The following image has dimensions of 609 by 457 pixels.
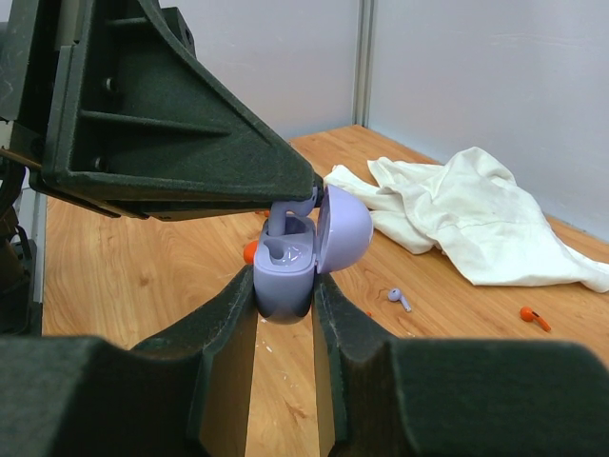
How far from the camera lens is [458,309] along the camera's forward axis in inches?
16.76

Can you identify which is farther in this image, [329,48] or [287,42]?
[329,48]

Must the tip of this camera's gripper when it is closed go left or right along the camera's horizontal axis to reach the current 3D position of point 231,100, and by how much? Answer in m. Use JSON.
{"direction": "left", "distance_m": 0.018}

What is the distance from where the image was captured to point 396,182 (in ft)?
2.076

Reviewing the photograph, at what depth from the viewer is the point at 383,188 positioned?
0.573m

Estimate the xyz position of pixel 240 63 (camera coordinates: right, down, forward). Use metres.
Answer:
(-0.128, -0.340, 0.770)

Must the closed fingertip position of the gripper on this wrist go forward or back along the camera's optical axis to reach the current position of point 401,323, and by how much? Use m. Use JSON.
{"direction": "forward", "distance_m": 0.262}

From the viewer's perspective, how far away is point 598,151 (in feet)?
1.737

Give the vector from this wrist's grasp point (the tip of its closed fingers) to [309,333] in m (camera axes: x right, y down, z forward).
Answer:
(0.015, 0.097, 0.252)

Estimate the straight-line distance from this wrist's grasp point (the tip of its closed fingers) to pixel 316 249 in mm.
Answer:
24

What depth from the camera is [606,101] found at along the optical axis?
19.82 inches

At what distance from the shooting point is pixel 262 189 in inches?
4.96

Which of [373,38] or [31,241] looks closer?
[31,241]

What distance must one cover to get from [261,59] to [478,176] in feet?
1.661

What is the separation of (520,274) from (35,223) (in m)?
0.714

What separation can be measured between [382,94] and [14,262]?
0.793 metres

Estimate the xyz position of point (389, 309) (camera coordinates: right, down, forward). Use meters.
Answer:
(0.102, 0.097, 0.428)

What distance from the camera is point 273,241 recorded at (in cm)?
13.4

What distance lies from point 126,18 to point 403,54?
2.539 ft

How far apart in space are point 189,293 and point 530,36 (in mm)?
626

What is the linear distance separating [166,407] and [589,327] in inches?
19.29

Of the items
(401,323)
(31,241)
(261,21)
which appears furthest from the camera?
(261,21)

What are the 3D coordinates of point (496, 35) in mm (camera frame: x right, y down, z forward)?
(323, -316, 608)

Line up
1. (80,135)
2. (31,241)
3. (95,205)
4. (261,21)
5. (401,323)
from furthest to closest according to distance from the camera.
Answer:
(261,21)
(31,241)
(401,323)
(95,205)
(80,135)

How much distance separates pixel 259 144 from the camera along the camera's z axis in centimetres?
12.9

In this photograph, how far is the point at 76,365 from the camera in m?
0.032

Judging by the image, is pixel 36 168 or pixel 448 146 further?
pixel 448 146
